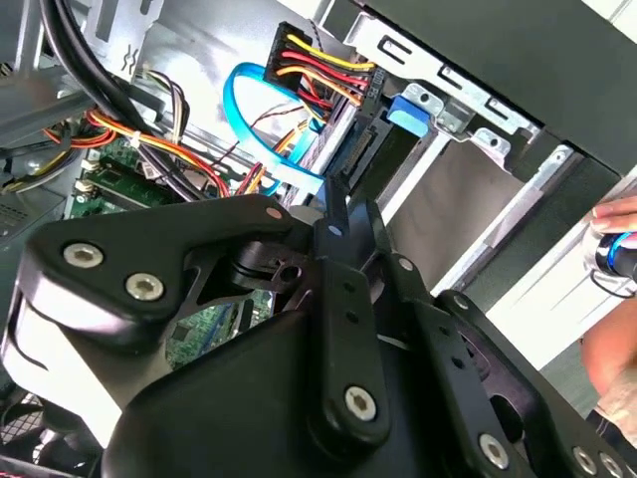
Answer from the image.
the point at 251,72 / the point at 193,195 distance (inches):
4
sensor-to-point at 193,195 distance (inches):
10
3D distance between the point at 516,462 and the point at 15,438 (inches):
15
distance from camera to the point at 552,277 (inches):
15
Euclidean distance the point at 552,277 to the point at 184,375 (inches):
16
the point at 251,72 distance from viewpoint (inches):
7
